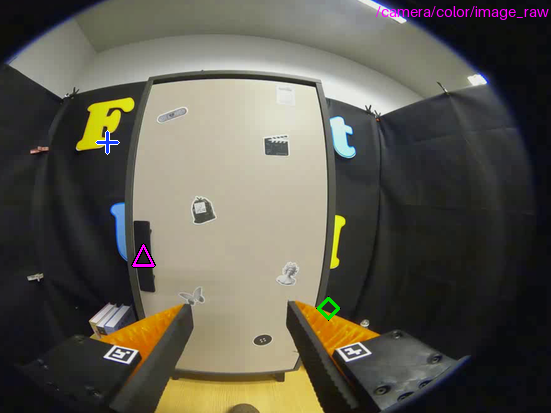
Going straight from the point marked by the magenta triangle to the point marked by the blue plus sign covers 70.9 cm.
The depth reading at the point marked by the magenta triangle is 31.5 cm.
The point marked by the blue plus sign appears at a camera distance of 62.5 cm.
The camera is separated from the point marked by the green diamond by 101.7 cm.
